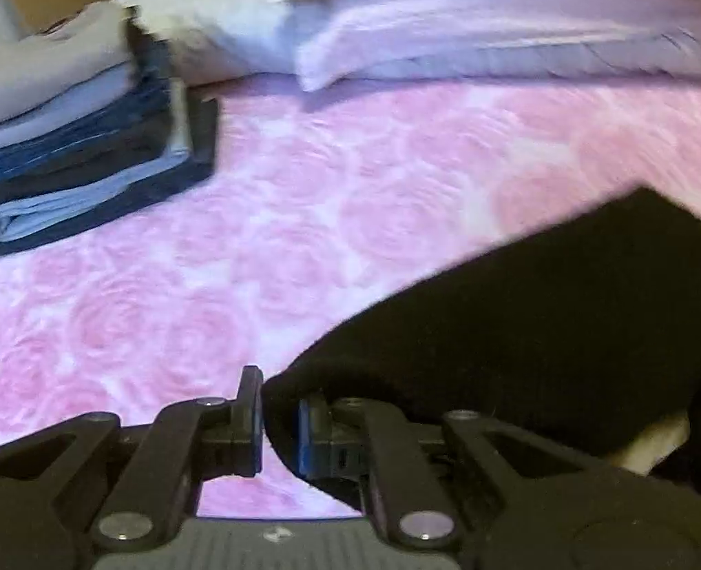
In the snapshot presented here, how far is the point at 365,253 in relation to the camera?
47.7 cm

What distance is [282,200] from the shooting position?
552mm

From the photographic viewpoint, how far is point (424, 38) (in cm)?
60.5

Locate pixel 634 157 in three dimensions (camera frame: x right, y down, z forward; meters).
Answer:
(0.321, -0.133, 0.498)

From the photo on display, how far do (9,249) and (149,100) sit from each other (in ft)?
0.88

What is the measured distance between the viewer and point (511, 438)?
0.303ft

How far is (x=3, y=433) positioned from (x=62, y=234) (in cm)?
27.9

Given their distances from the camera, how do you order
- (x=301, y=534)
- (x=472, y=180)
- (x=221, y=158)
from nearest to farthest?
(x=301, y=534) → (x=472, y=180) → (x=221, y=158)

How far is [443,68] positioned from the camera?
2.086ft

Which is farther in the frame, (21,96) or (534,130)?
(534,130)

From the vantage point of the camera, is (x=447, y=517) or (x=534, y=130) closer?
(x=447, y=517)

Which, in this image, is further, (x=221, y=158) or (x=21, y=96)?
(x=221, y=158)

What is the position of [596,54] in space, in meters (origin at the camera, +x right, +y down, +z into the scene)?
(0.331, -0.287, 0.566)

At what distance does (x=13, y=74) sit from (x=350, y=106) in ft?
1.41

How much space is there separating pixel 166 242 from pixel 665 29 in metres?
0.69

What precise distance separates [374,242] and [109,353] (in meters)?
0.27

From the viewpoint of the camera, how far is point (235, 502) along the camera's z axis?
326 mm

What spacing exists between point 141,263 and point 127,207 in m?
0.10

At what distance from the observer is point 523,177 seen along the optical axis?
0.51 metres

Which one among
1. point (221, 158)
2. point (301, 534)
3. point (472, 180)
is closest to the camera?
point (301, 534)

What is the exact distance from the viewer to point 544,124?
1.833 feet

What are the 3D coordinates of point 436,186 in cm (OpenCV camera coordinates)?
(9.1, -10.0, 52.3)

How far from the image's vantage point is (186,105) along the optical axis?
0.67 metres
